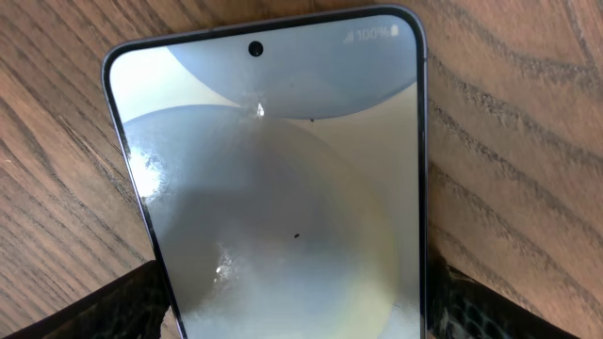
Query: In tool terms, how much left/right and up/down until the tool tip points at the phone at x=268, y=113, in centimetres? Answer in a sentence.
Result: Move the gripper 0.7 centimeters left and 5.1 centimeters up.
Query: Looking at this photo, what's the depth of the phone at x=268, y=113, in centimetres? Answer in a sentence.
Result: I'd say 7.6 centimeters.
